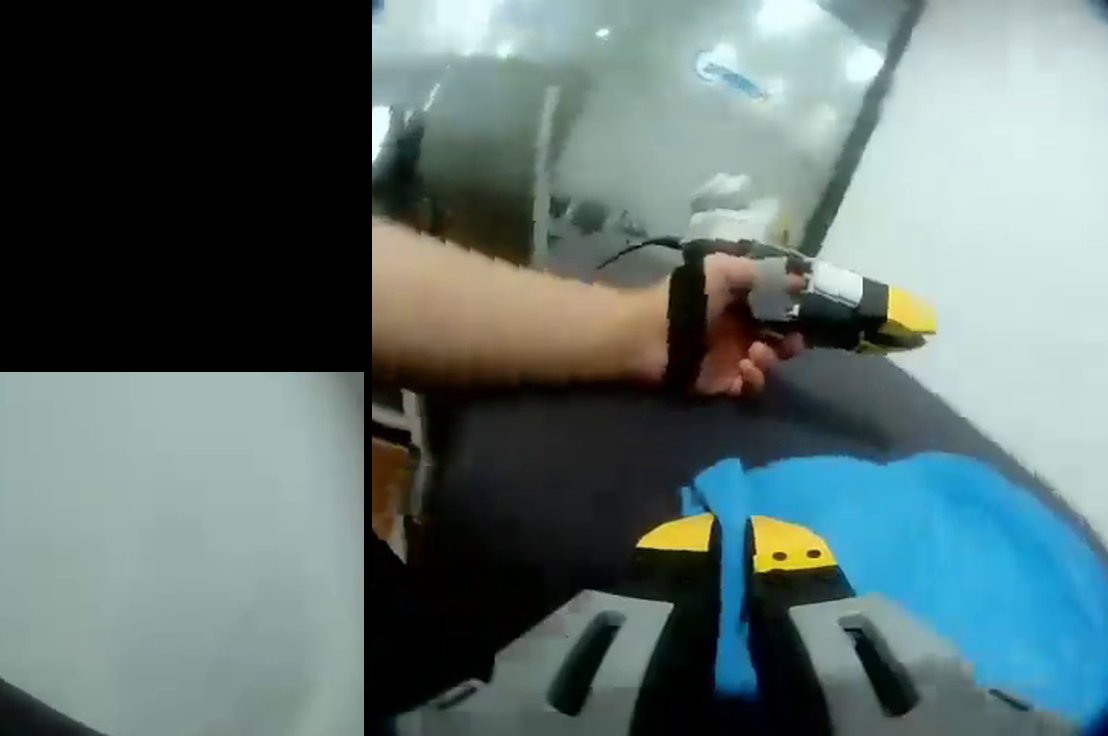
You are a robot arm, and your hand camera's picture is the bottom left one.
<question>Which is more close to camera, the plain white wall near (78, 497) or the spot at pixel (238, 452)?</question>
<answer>plain white wall near (78, 497)</answer>
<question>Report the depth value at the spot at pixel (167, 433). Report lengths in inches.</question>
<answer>25.5</answer>
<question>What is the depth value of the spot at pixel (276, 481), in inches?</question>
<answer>35.5</answer>
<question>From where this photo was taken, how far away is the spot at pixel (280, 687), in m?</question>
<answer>1.040</answer>
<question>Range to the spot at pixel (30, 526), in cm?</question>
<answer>48.6</answer>
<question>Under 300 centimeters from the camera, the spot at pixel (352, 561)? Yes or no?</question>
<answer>Yes</answer>
